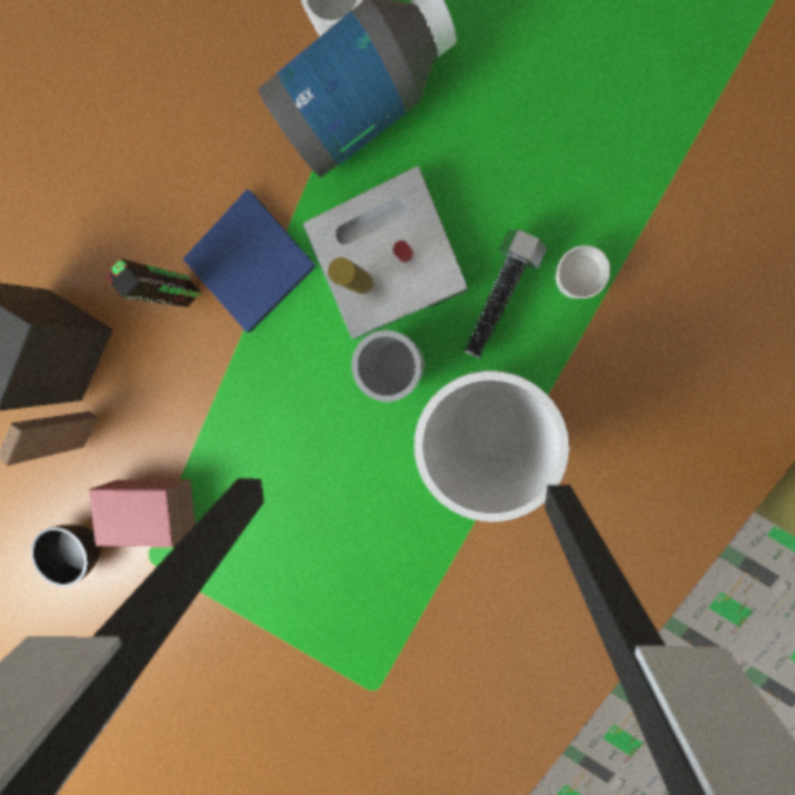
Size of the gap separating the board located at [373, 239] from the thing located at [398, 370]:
0.3 in
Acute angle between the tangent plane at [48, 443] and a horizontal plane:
90 degrees
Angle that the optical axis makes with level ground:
76 degrees
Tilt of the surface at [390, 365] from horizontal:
0 degrees
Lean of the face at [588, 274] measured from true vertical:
90 degrees
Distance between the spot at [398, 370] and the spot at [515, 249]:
4.6 in
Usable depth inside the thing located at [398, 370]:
1.3 in
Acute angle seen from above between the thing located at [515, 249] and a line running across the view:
65 degrees
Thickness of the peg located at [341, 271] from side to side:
0.6 in
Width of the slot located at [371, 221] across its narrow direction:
0.5 in
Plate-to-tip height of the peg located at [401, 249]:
0.5 in
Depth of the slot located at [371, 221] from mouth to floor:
0.4 in
